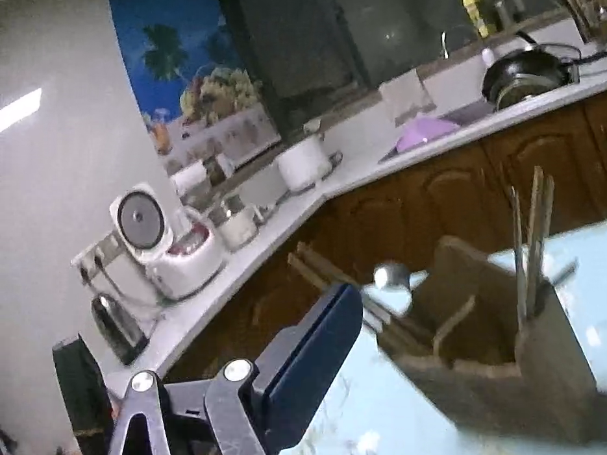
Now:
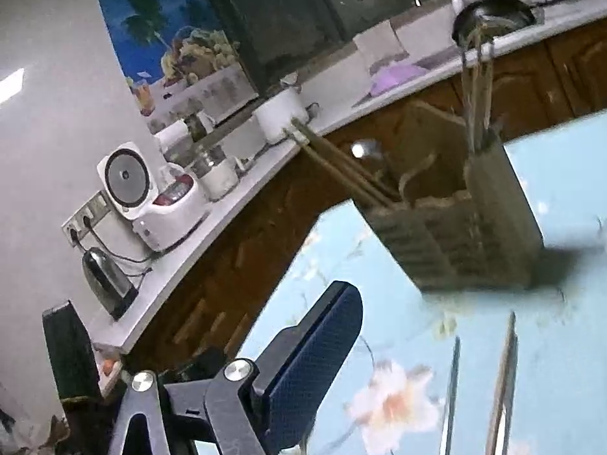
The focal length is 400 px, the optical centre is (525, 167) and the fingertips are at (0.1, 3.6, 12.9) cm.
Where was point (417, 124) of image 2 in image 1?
[456, 261]
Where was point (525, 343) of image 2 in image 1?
out of view
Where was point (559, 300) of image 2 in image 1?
out of view
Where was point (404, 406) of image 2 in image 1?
out of view
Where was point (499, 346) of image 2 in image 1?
out of view
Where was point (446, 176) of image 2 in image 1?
[488, 322]
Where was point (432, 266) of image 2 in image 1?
[470, 412]
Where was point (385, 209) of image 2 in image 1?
[417, 360]
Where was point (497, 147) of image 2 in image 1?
[551, 303]
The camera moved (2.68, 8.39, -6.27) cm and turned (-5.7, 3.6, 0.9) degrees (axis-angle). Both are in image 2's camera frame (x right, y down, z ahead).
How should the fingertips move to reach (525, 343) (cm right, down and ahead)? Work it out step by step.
Same point in image 1: out of view, so can't triangulate
Depth ≈ 29.5 cm
Right of the camera ≈ 0.0 cm
Down from the camera ≈ 13.9 cm
Offset = (right, down, depth) - fingertips = (0.0, 13.9, 29.5) - (0.1, 3.6, 12.9) = (-0.1, 10.3, 16.6) cm
If I closed now, would that point be between the fingertips? no
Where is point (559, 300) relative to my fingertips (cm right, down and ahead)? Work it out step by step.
Same point in image 1: out of view, so can't triangulate
Depth ≈ 32.1 cm
Right of the camera ≈ 2.8 cm
Down from the camera ≈ 11.1 cm
Offset = (right, down, depth) - fingertips = (2.8, 11.1, 32.1) - (0.1, 3.6, 12.9) = (2.7, 7.5, 19.2) cm
If I closed now, would that point be between the fingertips? no
